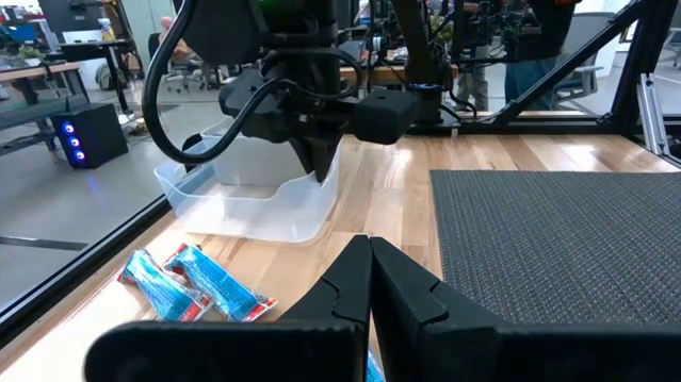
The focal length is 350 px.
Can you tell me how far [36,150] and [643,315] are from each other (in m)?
5.088

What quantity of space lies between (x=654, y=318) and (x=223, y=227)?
432 mm

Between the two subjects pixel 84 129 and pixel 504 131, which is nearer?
pixel 504 131

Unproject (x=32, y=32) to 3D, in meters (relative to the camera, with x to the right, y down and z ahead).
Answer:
(-3.163, -1.631, 3.549)

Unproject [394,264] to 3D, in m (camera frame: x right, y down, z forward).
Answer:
(0.013, 0.018, 0.083)

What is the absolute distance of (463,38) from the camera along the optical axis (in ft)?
6.087

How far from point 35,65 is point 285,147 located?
13.127 ft

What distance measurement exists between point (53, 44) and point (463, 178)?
4.610m

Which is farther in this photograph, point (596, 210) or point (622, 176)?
point (622, 176)

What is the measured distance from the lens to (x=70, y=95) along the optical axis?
11.488 ft

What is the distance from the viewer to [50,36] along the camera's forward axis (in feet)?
11.579

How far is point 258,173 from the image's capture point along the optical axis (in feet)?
1.744

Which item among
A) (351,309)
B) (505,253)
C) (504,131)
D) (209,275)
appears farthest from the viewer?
(504,131)

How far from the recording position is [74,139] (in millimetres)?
3087

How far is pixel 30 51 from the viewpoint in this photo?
10.804 ft

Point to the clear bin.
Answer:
[255,197]

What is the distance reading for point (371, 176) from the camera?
55.8cm

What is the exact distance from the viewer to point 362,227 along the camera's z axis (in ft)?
1.393
